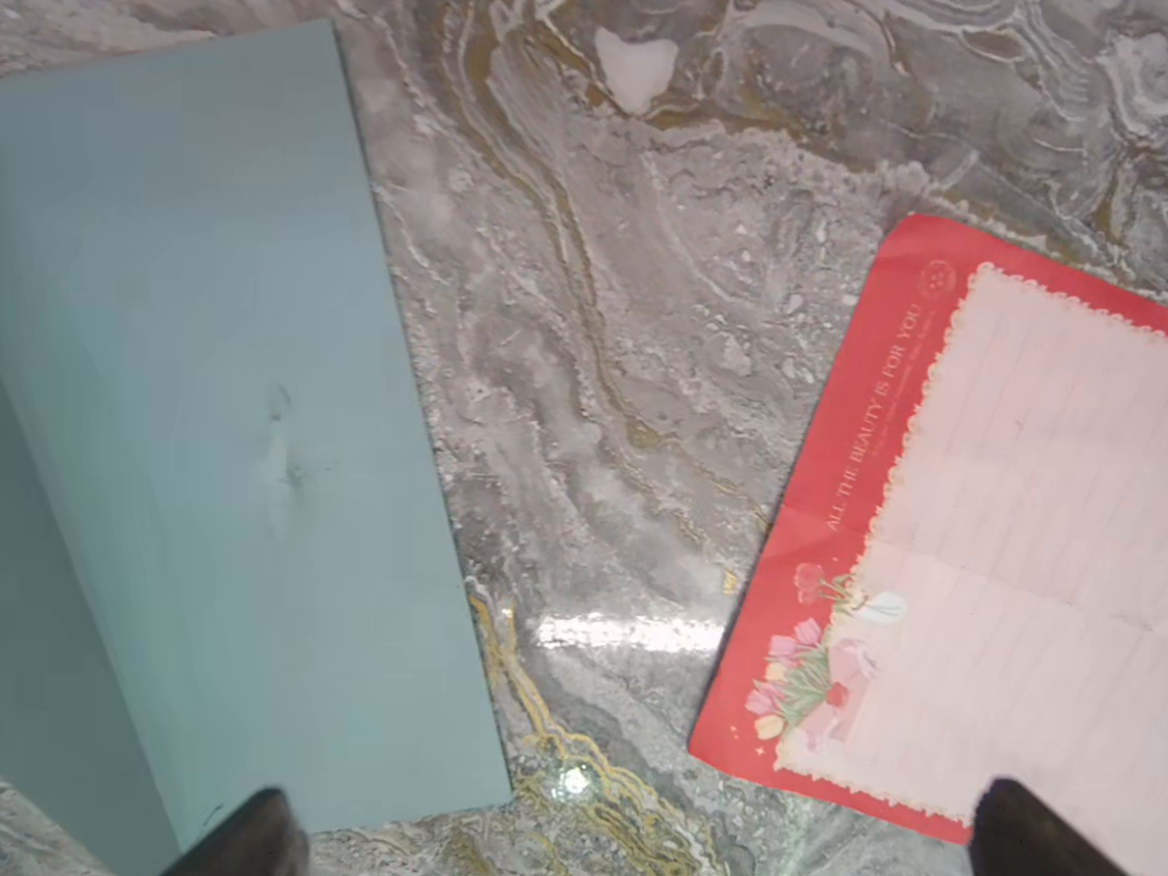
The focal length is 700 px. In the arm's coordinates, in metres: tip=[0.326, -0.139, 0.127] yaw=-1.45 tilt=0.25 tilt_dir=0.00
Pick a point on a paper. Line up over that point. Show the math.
Paper: pixel (1159, 584)
Going straight down, the gripper lands at: (627, 512)
Offset right in the picture ≈ 0.164 m
Offset up in the picture ≈ -0.025 m
Picture right, in the arm's axes = (cos(yaw), sin(yaw)) = (cos(-1.45), sin(-1.45)) = (0.121, -0.993)
Picture up, in the arm's axes = (-sin(yaw), cos(yaw)) = (0.993, 0.121)
Move = offset right × picture right + offset up × picture up = 0.164 × (0.121, -0.993) + (-0.025) × (0.993, 0.121) = (-0.005, -0.166) m
New position = tip + move = (0.326, -0.139) + (-0.005, -0.166) = (0.321, -0.305) m
Length of the move = √((-0.005)² + (-0.166)²) = 0.166 m
Lined up to begin with (within 0.02 m)? 0.166 ≥ 0.02, so no
